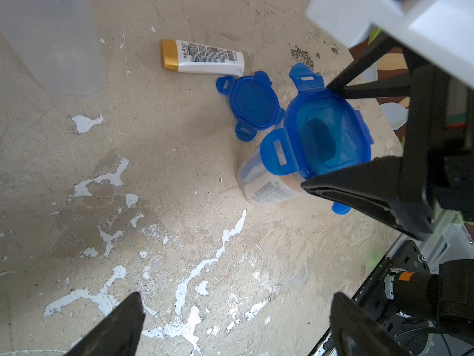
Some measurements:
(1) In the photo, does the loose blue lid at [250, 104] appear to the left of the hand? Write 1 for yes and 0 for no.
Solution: 0
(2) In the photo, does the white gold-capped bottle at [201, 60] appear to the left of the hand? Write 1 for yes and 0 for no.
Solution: 1
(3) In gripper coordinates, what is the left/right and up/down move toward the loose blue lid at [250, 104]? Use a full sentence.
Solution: In the end effector's frame, pointing the fingers straight at the loose blue lid at [250, 104] calls for a shift of 2.1cm right and 4.5cm up.
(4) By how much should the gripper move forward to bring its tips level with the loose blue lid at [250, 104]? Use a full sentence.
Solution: In the pointing direction, the distance still to close between the jaws and the loose blue lid at [250, 104] is 28.8cm.
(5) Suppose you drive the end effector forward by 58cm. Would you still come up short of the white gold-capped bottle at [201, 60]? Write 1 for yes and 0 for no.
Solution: 0
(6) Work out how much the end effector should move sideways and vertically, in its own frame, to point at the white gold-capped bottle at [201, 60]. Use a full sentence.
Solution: To center the white gold-capped bottle at [201, 60] on the tool axis, the gripper moves 4.9cm left and 10.1cm up.
